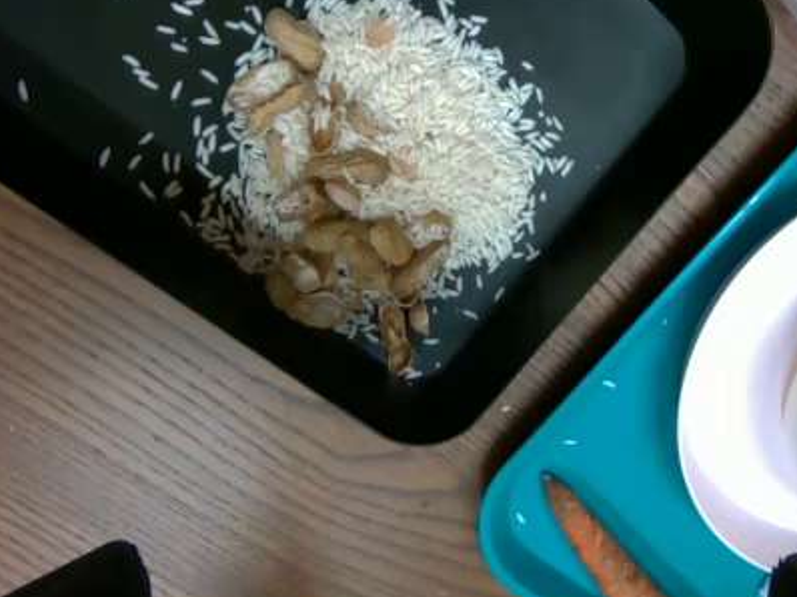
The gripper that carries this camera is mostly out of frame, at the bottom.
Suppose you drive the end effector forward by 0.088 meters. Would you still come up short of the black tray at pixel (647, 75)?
yes
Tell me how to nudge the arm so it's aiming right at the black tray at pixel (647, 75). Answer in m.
0.068 right, 0.058 up
